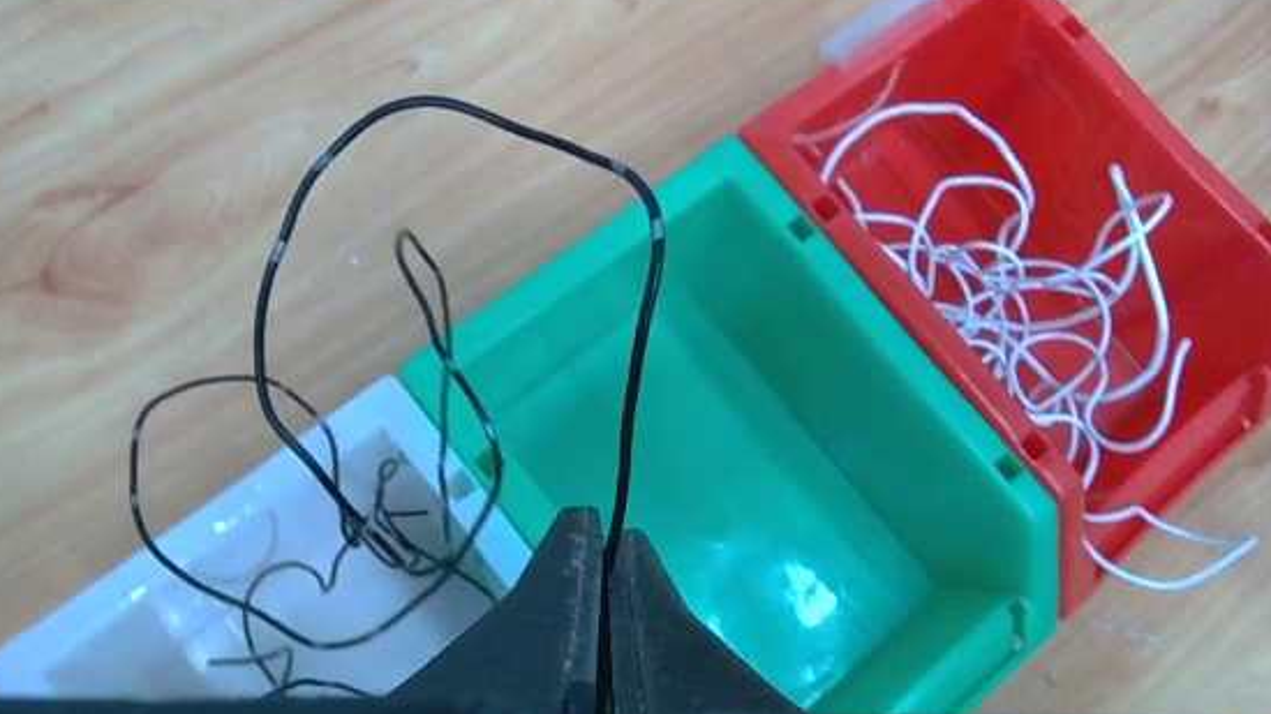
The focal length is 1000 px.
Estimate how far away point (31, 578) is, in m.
0.31
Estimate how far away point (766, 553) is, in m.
0.34
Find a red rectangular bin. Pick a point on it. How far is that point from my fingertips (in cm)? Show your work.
Where the fingertips would meet: pixel (606, 546), depth ~ 14.9 cm
Red rectangular bin: pixel (992, 51), depth ~ 33.4 cm
Forward = object depth - fingertip depth = 33.4 - 14.9 = 18.5 cm
Right of the fingertips ~ 12.9 cm
Down from the fingertips ~ -14.3 cm
Distance = sqrt(forward**2 + right**2 + down**2) = sqrt(18.5**2 + 12.9**2 + (-14.3)**2) = 26.7 cm
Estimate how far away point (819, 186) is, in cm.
28.9
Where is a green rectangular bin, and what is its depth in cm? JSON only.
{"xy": [842, 509], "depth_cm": 34.6}
